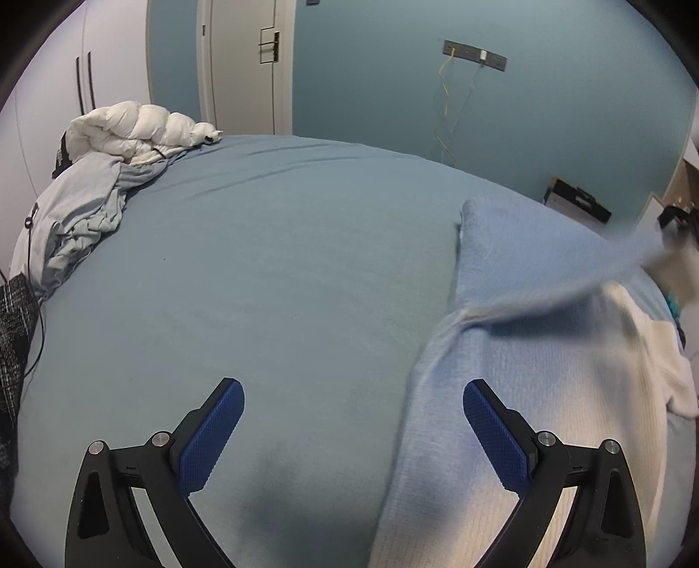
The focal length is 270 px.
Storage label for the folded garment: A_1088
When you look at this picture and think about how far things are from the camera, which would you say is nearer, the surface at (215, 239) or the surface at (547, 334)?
The surface at (547, 334).
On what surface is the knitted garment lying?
A bed with a plain sheet
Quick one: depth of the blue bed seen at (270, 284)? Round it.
35 centimetres.
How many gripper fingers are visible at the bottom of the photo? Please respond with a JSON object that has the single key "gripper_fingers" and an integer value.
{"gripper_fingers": 2}
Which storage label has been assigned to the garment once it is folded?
The storage label assigned to the folded garment is A_1088.
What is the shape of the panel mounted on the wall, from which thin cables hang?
The panel is a long, narrow rectangle.
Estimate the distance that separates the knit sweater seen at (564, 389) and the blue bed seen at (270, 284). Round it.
44 centimetres.
